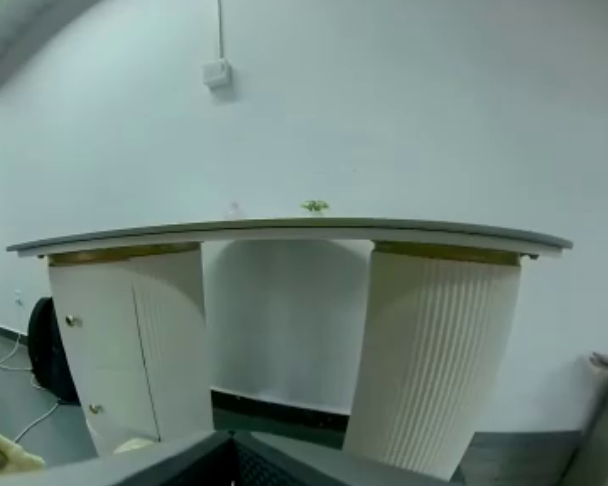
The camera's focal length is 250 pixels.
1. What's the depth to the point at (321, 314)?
86.2 centimetres
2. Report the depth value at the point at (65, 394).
69.5 centimetres
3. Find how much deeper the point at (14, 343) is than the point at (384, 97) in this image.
24.2 centimetres
